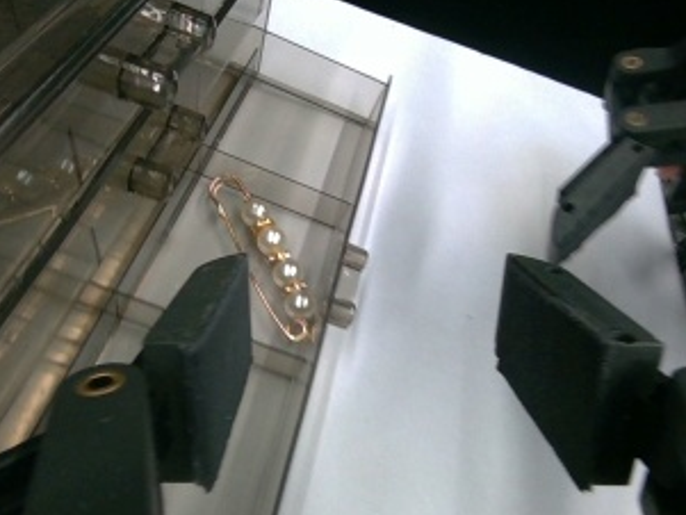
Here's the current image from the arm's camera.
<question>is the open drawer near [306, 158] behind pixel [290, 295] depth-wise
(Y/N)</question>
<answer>Y</answer>
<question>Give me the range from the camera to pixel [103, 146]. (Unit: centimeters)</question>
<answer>~11.4 cm</answer>
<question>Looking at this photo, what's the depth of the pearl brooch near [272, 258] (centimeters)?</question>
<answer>~19.6 cm</answer>
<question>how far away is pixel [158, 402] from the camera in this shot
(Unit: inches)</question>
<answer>~2.7 in</answer>
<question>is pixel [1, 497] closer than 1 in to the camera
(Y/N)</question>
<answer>N</answer>
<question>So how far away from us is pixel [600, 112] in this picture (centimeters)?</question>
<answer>~33.1 cm</answer>
